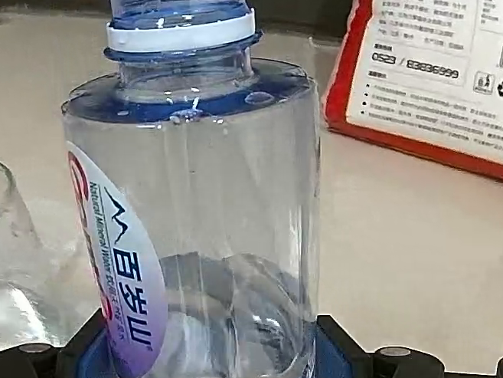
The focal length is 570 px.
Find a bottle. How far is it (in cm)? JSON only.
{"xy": [194, 149], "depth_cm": 8.8}
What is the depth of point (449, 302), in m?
0.35
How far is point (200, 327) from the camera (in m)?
0.10
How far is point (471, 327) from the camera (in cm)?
32.9
